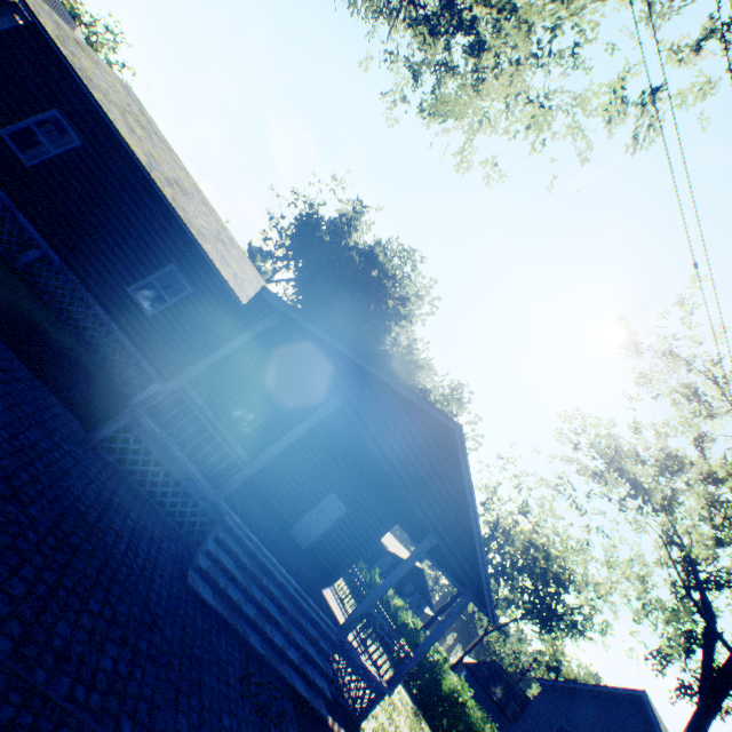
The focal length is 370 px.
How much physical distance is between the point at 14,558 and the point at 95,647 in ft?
4.25

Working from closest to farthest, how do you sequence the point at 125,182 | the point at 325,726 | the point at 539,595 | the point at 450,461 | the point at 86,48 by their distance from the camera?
the point at 325,726 → the point at 450,461 → the point at 125,182 → the point at 86,48 → the point at 539,595

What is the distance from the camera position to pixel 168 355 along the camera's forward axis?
11930mm

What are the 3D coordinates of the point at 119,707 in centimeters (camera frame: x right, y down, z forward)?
(-252, 350, 375)

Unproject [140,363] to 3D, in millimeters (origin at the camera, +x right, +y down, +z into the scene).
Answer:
(-7228, -91, 11711)

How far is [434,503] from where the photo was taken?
10.3 m

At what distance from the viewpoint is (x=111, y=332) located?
11.4 metres

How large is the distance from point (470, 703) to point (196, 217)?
26.8m

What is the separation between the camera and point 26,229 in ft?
34.2

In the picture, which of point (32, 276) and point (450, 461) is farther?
point (32, 276)

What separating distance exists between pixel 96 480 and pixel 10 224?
1027 cm

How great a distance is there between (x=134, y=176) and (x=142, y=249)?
2212 mm

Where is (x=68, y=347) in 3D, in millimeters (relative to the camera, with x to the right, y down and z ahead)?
(-7969, -505, 9789)

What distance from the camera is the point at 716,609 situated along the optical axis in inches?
683

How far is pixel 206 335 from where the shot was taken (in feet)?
40.5

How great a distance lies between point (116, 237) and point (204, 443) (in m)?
6.85

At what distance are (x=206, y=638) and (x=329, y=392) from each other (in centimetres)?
530

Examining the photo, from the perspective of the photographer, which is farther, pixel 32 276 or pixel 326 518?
pixel 326 518

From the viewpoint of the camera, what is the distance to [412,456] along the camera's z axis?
995 centimetres

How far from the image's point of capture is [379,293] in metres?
44.2

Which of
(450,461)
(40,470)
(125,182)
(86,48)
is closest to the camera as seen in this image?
(40,470)

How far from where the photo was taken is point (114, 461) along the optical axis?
732 cm

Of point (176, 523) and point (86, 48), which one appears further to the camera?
point (86, 48)
